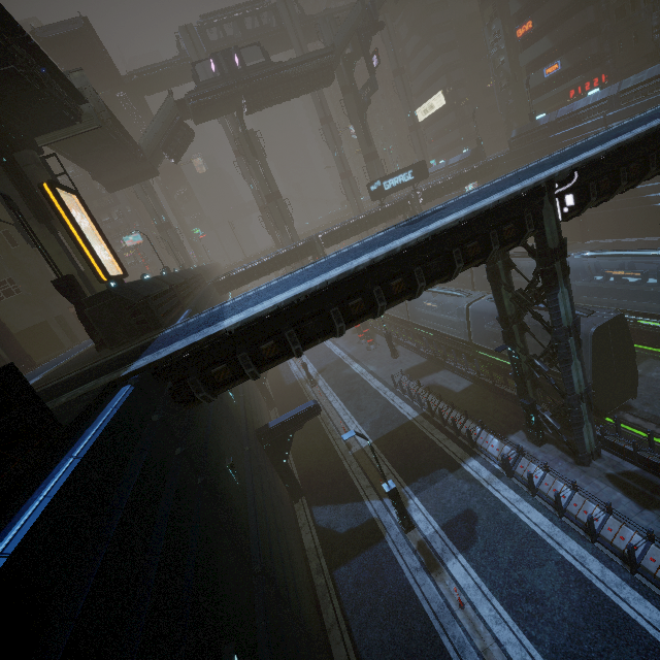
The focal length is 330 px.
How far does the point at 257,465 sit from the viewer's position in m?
14.1

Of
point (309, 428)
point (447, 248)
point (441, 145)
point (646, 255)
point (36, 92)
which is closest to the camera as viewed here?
point (447, 248)

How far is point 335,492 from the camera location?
18109 mm

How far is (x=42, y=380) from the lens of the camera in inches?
475

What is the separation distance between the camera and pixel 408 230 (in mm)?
9938

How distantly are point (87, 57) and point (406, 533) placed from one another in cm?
5862

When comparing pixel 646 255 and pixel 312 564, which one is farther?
pixel 646 255

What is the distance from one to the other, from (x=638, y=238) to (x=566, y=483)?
31.6 m

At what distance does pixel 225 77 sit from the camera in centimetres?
3594

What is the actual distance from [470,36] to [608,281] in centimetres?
6239

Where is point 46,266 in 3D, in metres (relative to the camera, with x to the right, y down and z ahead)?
(-22.13, -4.96, 25.80)

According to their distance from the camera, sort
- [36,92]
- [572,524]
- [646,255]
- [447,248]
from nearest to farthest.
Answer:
[447,248]
[572,524]
[36,92]
[646,255]

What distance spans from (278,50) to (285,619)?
239ft

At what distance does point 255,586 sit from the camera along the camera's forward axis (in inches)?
328

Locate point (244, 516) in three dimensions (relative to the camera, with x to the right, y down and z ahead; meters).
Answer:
(-2.60, 5.69, 10.09)

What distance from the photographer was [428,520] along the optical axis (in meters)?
14.6

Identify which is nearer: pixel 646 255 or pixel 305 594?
pixel 305 594

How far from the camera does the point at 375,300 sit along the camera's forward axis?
920 cm

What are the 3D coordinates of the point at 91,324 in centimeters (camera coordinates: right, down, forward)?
(-909, -22, 1256)

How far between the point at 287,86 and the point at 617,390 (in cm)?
4318

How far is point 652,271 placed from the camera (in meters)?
18.8

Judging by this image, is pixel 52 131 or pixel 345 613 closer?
pixel 345 613

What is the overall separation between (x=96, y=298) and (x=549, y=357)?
1784 centimetres
